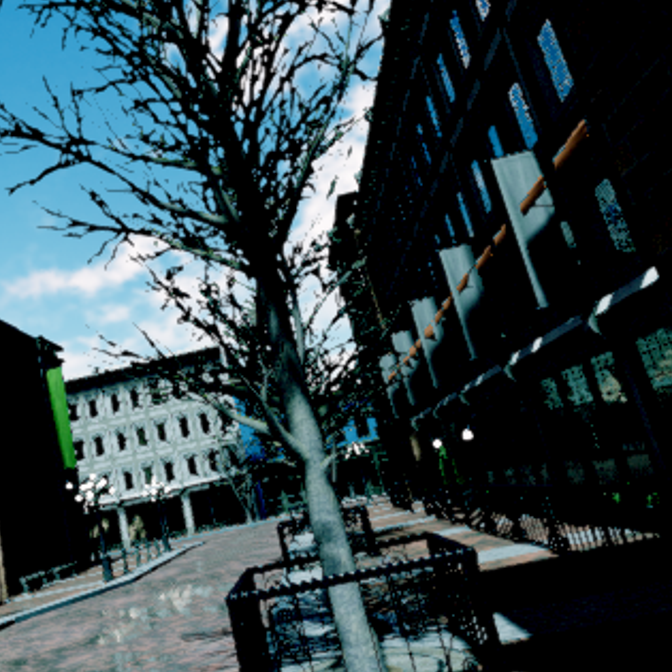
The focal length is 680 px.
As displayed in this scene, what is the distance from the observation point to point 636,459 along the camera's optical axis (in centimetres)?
1343

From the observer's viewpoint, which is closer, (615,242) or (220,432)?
(615,242)

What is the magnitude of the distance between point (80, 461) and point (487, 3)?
147 feet

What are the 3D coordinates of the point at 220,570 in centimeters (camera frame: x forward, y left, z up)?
(2006, 351, -704)

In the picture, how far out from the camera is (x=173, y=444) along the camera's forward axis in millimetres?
50396

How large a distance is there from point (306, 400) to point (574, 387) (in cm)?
971

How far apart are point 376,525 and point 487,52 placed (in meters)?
15.2

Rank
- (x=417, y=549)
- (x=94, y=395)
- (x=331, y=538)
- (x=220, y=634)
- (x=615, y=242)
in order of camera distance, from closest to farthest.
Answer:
1. (x=331, y=538)
2. (x=220, y=634)
3. (x=615, y=242)
4. (x=417, y=549)
5. (x=94, y=395)

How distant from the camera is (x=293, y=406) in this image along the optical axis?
22.4 ft

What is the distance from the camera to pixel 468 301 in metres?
17.9

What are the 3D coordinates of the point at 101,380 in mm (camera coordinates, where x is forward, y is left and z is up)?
(51072, 18477, -3598)

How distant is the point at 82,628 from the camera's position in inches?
536

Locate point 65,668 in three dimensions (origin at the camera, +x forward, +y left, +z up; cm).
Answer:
(979, 413, -510)

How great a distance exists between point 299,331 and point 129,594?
9.16 meters

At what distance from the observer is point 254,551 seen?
24.6 meters

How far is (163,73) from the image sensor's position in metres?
6.00

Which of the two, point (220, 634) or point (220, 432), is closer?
point (220, 634)

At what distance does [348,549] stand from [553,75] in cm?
978

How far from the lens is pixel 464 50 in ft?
54.5

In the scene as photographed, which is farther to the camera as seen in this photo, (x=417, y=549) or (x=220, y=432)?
(x=220, y=432)

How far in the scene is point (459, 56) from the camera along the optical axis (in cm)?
1688

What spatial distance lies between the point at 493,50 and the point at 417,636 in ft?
38.3

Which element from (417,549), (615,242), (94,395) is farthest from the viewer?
(94,395)
